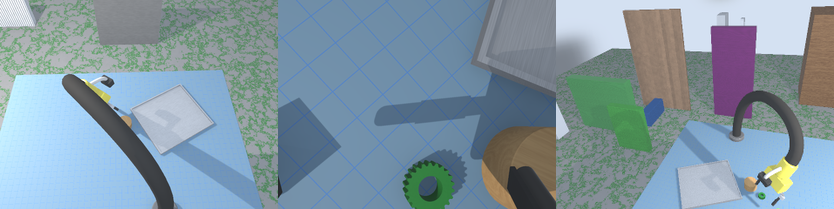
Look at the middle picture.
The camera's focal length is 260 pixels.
From this vantage point, how far off is the spot at (x=460, y=98), in meters? Return JSON. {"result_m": 0.173}
What's the distance from my viewpoint to the cylinder @ (x=518, y=154), in meters? Return JSON. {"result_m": 0.141}
Any idea how far the cylinder @ (x=518, y=154) is from the spot at (x=451, y=91), in meters? Return JSON. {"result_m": 0.058}
What's the range from the camera to the spot at (x=451, y=91), in meters? Return JSON. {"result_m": 0.172}
